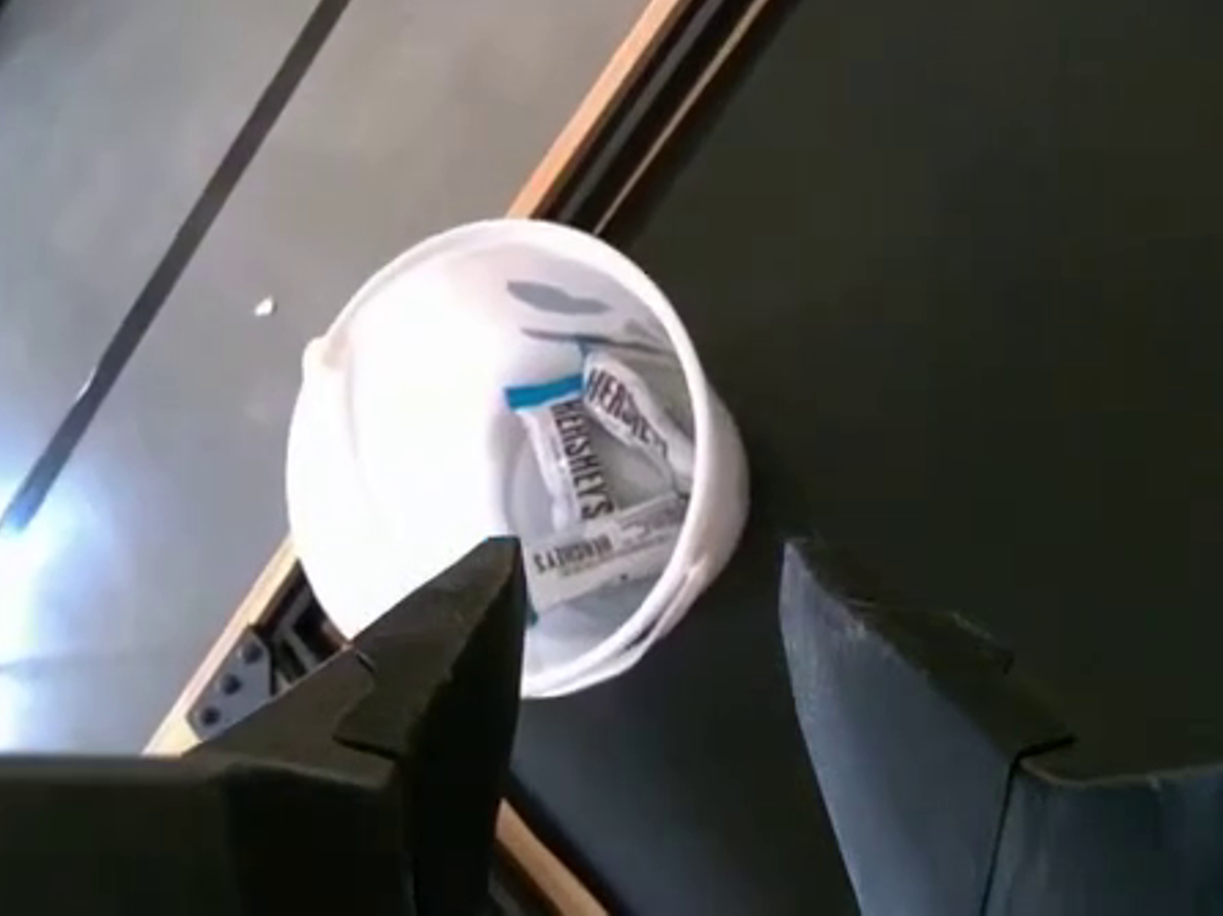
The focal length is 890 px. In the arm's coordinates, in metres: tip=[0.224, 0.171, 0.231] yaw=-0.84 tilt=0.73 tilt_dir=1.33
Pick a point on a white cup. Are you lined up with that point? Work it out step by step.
White cup: at (516, 451)
Where the gripper would land if lowered straight down: (915, 617)
Offset right in the image ≈ -0.151 m
Offset up in the image ≈ 0.071 m
Image right, in the arm's axes = (cos(yaw), sin(yaw)) = (cos(-0.84), sin(-0.84)) = (0.667, -0.745)
Image up, in the arm's axes = (-sin(yaw), cos(yaw)) = (0.745, 0.667)
Move = offset right × image right + offset up × image up = -0.151 × (0.667, -0.745) + 0.071 × (0.745, 0.667) = (-0.048, 0.160) m
Goal = tip + move = (0.224, 0.171) + (-0.048, 0.160) = (0.176, 0.331) m
Length of the move = √((-0.048)² + 0.160²) = 0.167 m
Lined up (within 0.02 m)? 0.167 ≥ 0.02, so no
